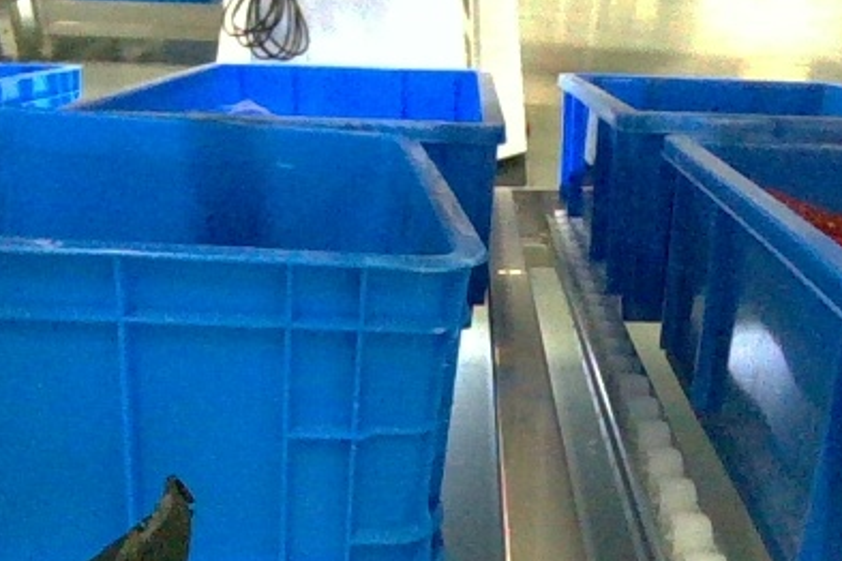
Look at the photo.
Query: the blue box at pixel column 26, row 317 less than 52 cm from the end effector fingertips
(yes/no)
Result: yes
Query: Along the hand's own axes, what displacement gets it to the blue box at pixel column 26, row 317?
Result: left 16.7 cm, down 8.0 cm, forward 20.3 cm
